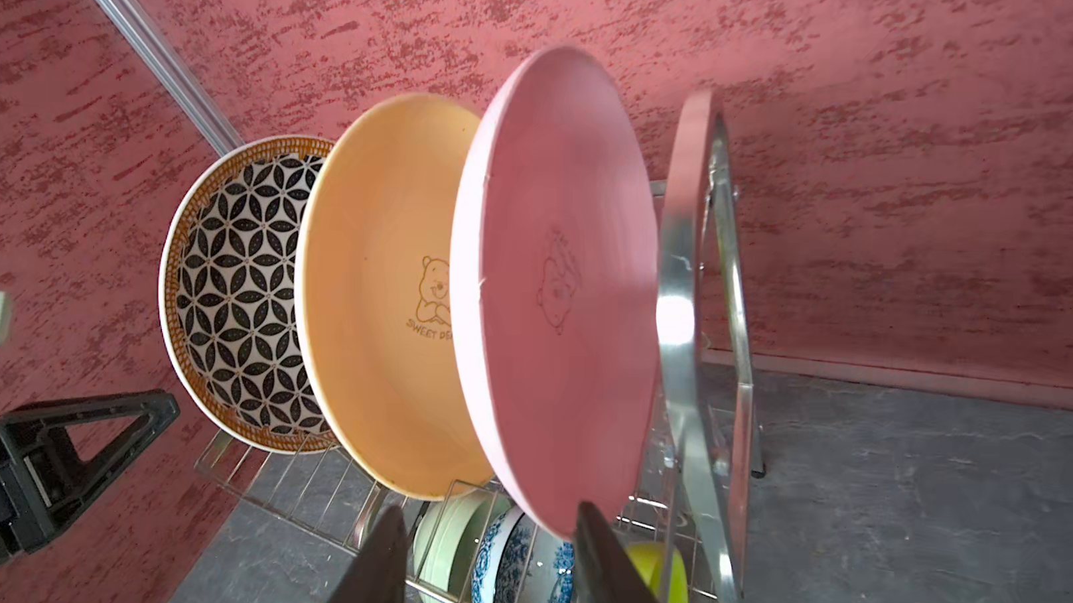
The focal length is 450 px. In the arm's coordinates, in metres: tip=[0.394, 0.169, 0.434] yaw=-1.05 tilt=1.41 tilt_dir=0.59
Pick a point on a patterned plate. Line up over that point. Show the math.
Patterned plate: pixel (227, 269)
Where the gripper would land: below the picture
Gap right in the picture ≈ -0.175 m
Gap up in the picture ≈ 0.191 m
Picture right, in the arm's axes = (cos(yaw), sin(yaw)) = (cos(-1.05), sin(-1.05)) = (0.498, -0.867)
Picture up, in the arm's axes = (-sin(yaw), cos(yaw)) = (0.867, 0.498)
Move = gap right × picture right + gap up × picture up = -0.175 × (0.498, -0.867) + 0.191 × (0.867, 0.498) = (0.078, 0.247) m
Target = tip + move = (0.394, 0.169) + (0.078, 0.247) = (0.472, 0.416) m
Length of the move = √(0.078² + 0.247²) = 0.259 m
Lined up to begin with (within 0.02 m)? 0.259 ≥ 0.02, so no
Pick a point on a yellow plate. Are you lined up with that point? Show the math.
Yellow plate: pixel (373, 256)
Where the gripper would land: below the picture
Gap right in the picture ≈ -0.059 m
Gap up in the picture ≈ 0.141 m
Picture right, in the arm's axes = (cos(yaw), sin(yaw)) = (cos(-1.05), sin(-1.05)) = (0.498, -0.867)
Picture up, in the arm's axes = (-sin(yaw), cos(yaw)) = (0.867, 0.498)
Move = gap right × picture right + gap up × picture up = -0.059 × (0.498, -0.867) + 0.141 × (0.867, 0.498) = (0.093, 0.121) m
Target = tip + move = (0.394, 0.169) + (0.093, 0.121) = (0.487, 0.290) m
Length of the move = √(0.093² + 0.121²) = 0.153 m
Lined up (within 0.02 m)? 0.153 ≥ 0.02, so no
